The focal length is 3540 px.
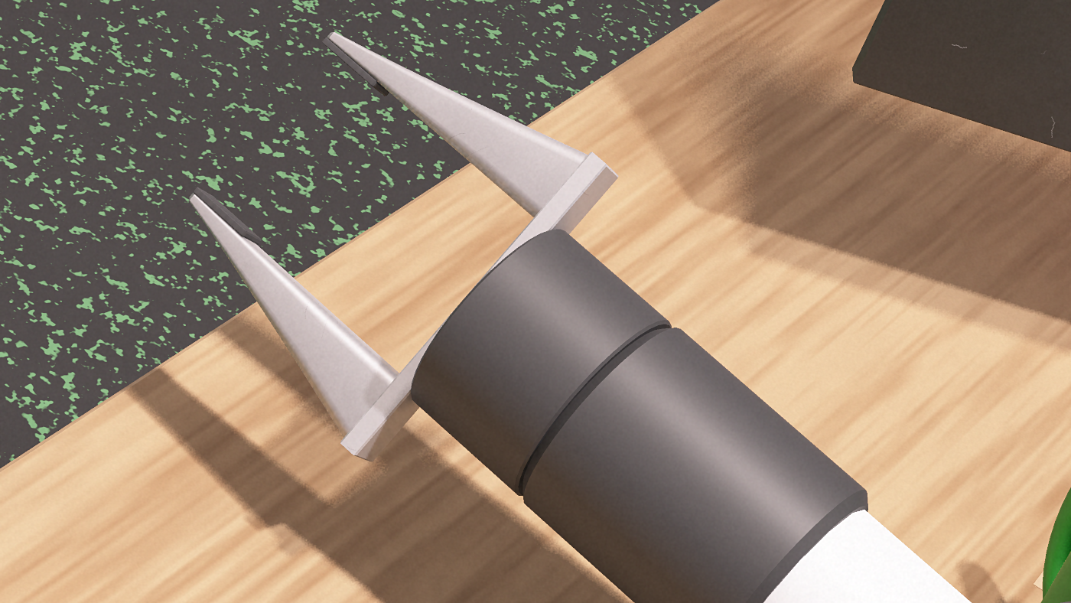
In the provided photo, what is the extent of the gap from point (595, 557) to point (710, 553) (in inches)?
1.49

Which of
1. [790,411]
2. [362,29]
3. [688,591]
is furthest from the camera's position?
[362,29]

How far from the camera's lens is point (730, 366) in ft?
3.709

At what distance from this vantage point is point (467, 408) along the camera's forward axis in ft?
3.084

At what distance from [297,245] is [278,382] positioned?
1.537 metres

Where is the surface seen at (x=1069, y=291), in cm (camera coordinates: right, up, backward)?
(18.7, 0.3, -123.5)

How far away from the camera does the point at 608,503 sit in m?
0.923

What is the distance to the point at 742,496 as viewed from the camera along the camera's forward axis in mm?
914

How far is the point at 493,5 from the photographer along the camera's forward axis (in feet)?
9.615

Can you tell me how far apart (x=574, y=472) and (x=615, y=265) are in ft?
0.768

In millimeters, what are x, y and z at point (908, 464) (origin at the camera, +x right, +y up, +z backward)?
(118, -52, -1122)

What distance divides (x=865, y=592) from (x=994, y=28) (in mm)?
258

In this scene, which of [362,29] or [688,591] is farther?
[362,29]

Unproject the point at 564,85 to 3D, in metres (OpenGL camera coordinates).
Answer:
(0.024, 0.176, -2.872)

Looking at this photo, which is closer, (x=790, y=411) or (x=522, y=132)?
(x=522, y=132)

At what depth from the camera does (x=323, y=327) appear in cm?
96.7

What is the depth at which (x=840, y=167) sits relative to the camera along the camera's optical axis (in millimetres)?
1247

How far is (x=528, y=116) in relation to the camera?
110.92 inches

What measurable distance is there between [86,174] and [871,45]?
151.1cm

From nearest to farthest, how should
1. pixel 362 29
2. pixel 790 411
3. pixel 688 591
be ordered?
pixel 688 591 → pixel 790 411 → pixel 362 29

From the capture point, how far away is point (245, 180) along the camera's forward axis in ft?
8.593

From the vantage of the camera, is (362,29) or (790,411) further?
(362,29)

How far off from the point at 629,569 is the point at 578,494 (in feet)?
0.078
